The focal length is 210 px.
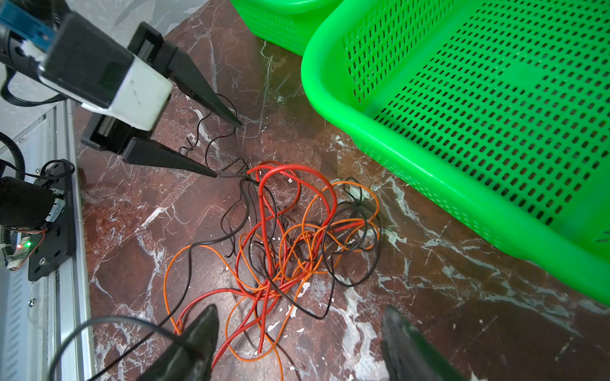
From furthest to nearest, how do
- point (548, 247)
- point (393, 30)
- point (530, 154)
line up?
point (393, 30) → point (530, 154) → point (548, 247)

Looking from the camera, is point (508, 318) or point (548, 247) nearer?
point (548, 247)

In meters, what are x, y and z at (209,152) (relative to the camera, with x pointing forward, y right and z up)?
(0.306, -0.125, 0.053)

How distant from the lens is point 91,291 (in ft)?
0.906

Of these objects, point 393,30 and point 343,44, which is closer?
point 343,44

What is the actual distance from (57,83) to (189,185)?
0.198 meters

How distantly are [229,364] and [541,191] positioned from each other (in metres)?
0.301

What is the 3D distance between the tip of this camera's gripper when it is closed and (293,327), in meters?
0.119

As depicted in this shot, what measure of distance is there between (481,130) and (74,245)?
1.727ft

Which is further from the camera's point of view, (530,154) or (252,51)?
(252,51)

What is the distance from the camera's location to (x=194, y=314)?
0.738 ft

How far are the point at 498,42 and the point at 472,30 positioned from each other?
3.2 cm

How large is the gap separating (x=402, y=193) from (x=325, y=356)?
0.502 feet

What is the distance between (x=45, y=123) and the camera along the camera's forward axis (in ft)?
1.604

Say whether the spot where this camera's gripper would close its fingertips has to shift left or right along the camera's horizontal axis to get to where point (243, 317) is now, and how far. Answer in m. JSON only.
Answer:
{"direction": "left", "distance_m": 0.051}

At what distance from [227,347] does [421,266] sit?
7.49 inches

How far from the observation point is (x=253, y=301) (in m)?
0.210

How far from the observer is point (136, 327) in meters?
0.239

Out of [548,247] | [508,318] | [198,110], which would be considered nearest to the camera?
[548,247]

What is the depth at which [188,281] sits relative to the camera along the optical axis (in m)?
0.241

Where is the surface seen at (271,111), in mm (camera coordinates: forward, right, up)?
(300, -36, 106)

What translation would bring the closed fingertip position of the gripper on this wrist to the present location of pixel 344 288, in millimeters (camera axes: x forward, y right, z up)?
(100, 44, -31)

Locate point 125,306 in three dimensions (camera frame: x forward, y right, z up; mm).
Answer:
(253, -202, -126)

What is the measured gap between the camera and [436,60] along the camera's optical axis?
247mm

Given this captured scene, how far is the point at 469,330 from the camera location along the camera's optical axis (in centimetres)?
16.0

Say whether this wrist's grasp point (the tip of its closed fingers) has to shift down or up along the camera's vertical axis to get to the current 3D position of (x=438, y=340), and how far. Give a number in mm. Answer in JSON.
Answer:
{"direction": "down", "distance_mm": 55}

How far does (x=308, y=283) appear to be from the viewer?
204mm
